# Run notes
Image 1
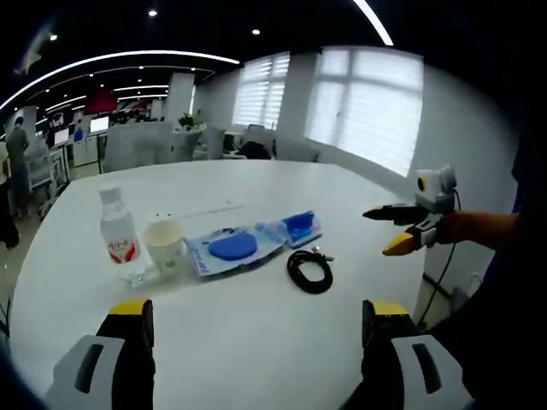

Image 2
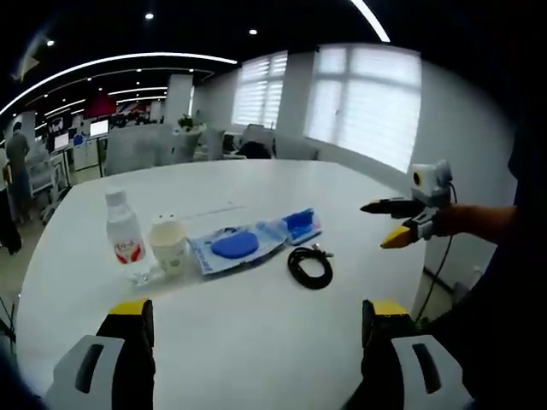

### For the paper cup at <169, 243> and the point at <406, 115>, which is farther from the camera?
The point at <406, 115>

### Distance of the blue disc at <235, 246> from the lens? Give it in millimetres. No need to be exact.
393 millimeters

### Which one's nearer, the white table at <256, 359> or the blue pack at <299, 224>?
The white table

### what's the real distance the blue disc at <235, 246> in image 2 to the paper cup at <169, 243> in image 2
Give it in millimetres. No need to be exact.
156 millimeters

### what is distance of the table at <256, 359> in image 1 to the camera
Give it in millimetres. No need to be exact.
200 millimeters

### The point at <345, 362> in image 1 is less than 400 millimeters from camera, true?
Yes

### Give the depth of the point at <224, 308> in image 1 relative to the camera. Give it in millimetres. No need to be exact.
269 millimeters

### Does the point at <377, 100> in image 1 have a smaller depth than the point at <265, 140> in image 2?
Yes

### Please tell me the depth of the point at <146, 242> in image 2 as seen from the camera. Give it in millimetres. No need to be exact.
374 millimeters

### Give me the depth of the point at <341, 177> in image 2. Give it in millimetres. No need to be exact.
1014 millimeters

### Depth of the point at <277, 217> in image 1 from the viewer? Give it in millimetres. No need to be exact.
534 millimeters

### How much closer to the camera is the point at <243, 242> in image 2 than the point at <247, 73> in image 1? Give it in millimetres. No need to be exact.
2980 millimeters

